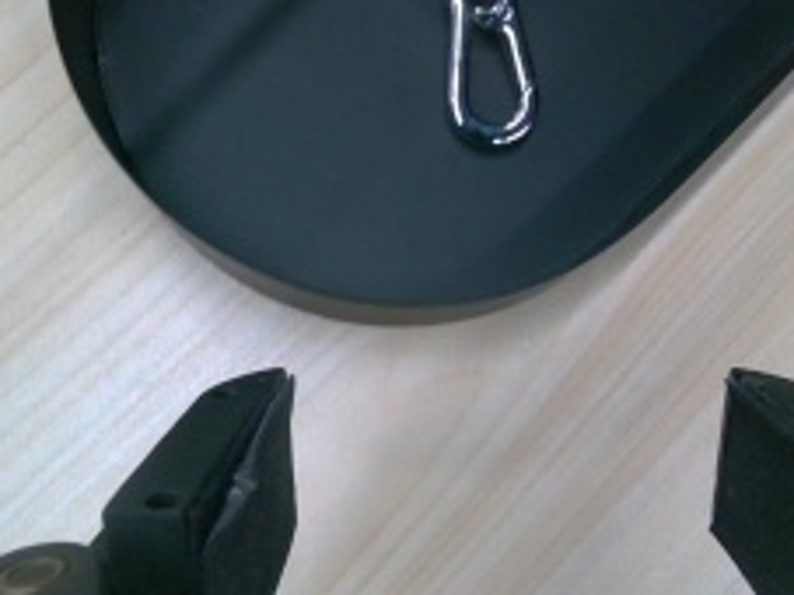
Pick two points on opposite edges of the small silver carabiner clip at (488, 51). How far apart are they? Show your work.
True span ≈ 1.8 cm
Opposite edges: (453, 53), (523, 50)
Apparent span = √((523 - 453)² + (53 - 50)²) = 70 px
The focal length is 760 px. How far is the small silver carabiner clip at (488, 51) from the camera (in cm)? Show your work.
Depth = focal length × true span / apparent span = 760 × 1.8 / 70 = 19.5 cm
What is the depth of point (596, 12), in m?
0.203
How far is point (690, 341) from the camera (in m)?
0.199
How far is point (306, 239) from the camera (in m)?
0.189
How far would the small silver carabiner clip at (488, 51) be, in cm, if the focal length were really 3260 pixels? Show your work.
Depth = focal length × true span / apparent span = 3260 × 1.8 / 70 = 83.8 cm
